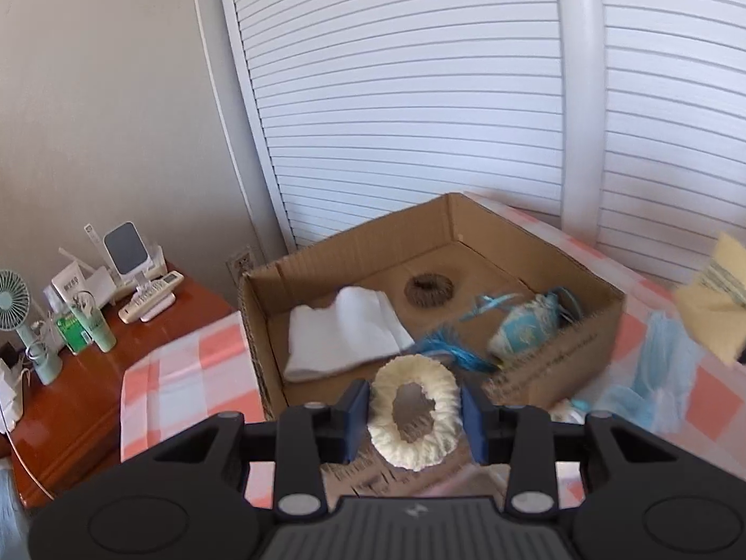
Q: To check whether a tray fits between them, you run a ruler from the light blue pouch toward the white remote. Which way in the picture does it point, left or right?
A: Left.
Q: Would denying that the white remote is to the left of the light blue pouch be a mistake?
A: Yes.
